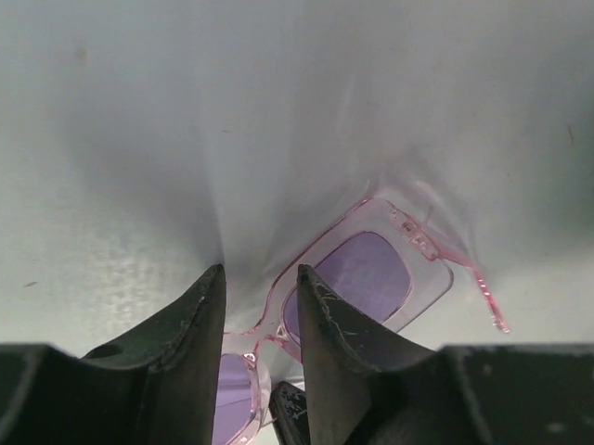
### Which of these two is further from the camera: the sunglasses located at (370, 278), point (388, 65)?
The sunglasses located at (370, 278)

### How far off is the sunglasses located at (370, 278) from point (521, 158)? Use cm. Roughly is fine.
8 cm

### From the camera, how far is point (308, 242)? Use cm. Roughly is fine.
16 cm

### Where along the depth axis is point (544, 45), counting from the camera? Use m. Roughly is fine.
0.14 m

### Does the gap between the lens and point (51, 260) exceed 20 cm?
No

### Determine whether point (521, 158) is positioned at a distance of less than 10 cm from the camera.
No

